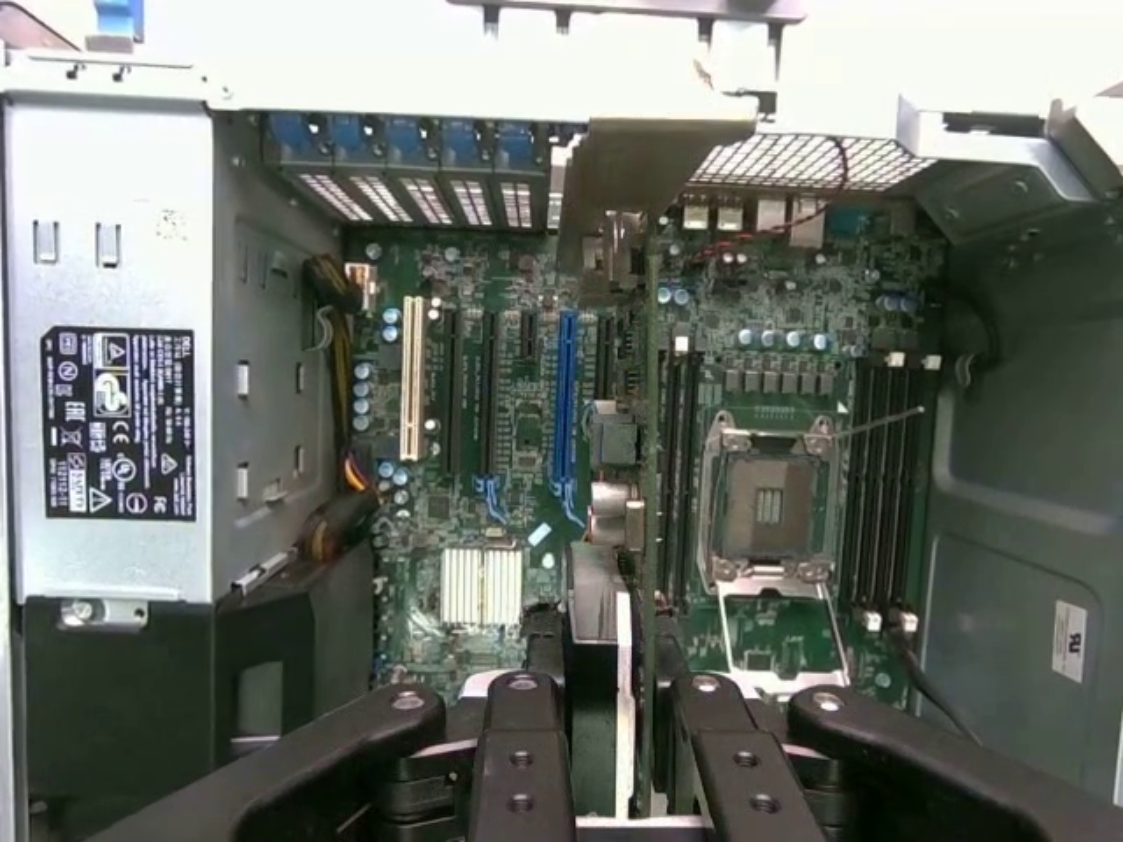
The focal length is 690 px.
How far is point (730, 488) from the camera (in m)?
0.382
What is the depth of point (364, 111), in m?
0.221
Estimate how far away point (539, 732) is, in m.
0.091
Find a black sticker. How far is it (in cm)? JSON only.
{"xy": [118, 386], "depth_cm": 22.8}
